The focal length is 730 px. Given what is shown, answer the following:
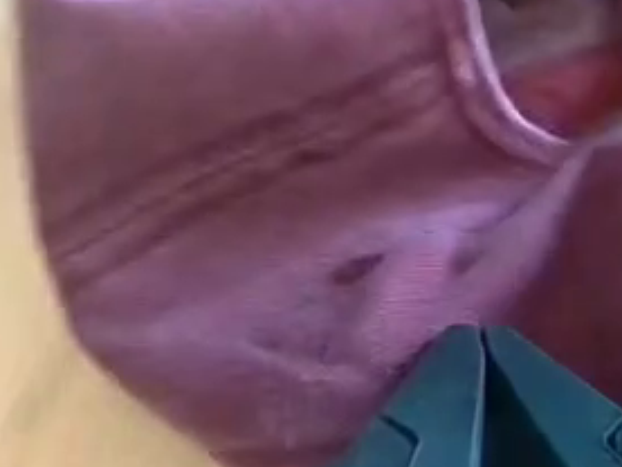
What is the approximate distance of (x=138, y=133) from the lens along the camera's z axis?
132 mm

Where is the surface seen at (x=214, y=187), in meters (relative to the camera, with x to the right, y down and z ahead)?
(-0.016, -0.008, 0.130)

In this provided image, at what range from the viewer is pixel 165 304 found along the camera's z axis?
0.419ft

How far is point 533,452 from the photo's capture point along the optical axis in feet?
0.232

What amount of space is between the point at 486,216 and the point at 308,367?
0.040 meters

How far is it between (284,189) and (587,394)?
0.225 ft

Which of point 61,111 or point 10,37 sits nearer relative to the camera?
point 61,111

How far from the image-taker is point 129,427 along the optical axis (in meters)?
0.131

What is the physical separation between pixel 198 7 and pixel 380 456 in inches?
3.71

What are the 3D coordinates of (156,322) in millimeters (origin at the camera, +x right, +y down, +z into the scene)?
(-25, 15, 127)

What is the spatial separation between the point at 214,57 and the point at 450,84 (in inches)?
1.64

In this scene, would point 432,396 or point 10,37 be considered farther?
point 10,37

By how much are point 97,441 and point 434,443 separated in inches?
3.18

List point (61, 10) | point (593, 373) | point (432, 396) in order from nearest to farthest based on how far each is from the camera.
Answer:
point (432, 396), point (593, 373), point (61, 10)

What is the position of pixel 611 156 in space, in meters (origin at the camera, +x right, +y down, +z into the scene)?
(0.054, -0.014, 0.125)

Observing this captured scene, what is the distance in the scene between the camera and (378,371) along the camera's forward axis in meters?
0.113

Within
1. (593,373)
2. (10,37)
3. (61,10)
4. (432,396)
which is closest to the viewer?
(432,396)

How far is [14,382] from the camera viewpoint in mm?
135

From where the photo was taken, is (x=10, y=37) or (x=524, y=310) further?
(x=10, y=37)

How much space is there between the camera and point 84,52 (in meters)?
0.135

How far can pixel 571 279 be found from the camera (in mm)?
120

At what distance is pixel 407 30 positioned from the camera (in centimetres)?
12.8

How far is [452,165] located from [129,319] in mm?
61
